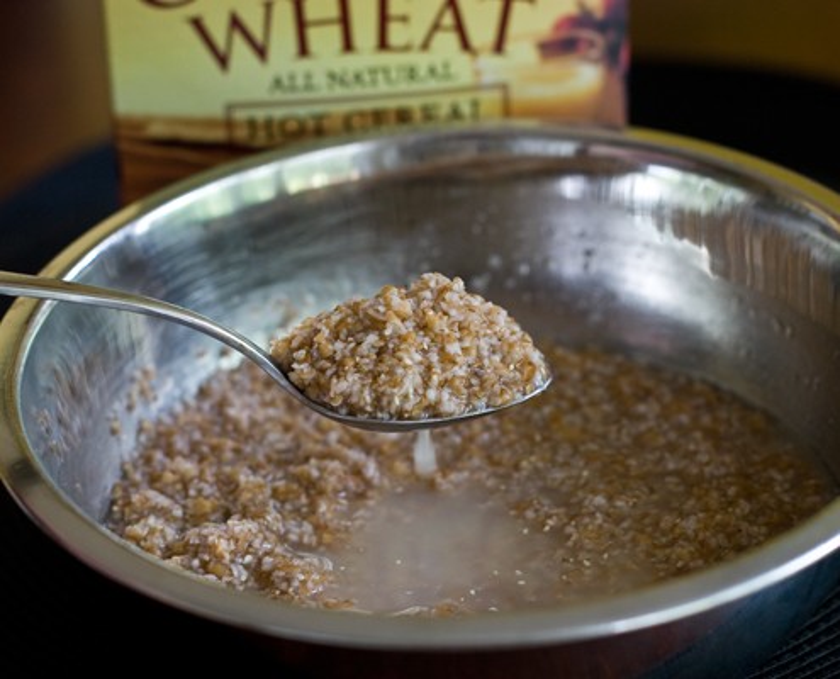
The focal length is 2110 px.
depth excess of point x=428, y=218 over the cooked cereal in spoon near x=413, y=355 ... 10.4 centimeters
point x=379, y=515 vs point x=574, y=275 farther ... point x=574, y=275
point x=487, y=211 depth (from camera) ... 57.0 centimeters
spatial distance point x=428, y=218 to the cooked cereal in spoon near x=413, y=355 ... 11.1 centimeters
